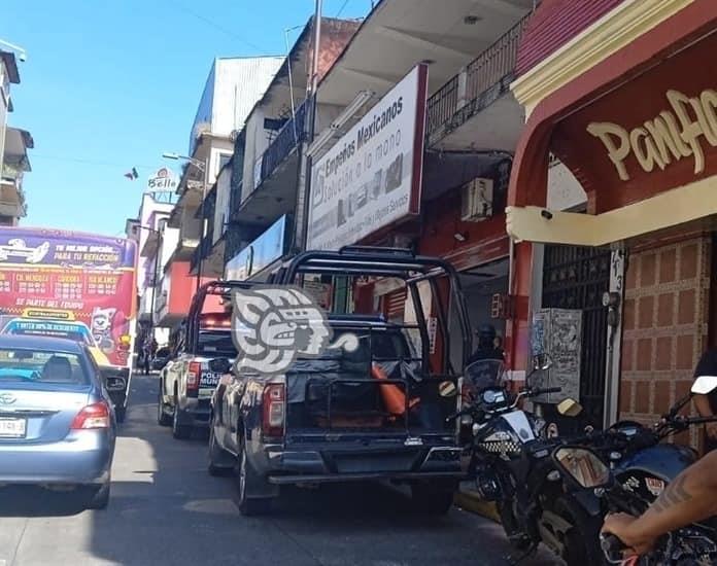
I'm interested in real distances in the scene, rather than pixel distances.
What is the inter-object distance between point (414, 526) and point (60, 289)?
379 inches

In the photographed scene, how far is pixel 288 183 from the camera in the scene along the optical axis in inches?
973

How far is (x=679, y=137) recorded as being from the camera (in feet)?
26.4

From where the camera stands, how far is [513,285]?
11281mm

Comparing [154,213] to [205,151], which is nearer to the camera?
[205,151]

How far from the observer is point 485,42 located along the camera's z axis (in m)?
15.1

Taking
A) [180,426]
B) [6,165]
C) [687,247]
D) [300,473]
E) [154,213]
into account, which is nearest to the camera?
[300,473]

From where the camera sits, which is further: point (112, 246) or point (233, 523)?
point (112, 246)

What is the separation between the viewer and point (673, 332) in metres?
8.85

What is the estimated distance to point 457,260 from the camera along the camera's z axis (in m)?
15.4

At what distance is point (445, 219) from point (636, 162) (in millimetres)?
7460

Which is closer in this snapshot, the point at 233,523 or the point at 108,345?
the point at 233,523

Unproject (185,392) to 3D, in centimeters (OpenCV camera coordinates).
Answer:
(-254, 161, 1342)

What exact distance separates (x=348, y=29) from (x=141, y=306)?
60845 millimetres

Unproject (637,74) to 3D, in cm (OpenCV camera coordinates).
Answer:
(228, -171, 747)

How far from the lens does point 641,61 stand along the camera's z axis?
284 inches

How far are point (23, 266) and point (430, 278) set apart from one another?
8.91 metres

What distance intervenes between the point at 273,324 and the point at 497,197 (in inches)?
228

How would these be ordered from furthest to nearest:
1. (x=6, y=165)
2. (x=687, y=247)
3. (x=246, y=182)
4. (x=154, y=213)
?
(x=154, y=213) > (x=6, y=165) > (x=246, y=182) > (x=687, y=247)

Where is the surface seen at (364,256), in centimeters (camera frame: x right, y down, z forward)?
(5, -25, 858)

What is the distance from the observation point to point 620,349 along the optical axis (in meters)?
9.68

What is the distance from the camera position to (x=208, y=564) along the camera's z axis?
20.1ft

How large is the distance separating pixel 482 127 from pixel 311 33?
33.4 ft
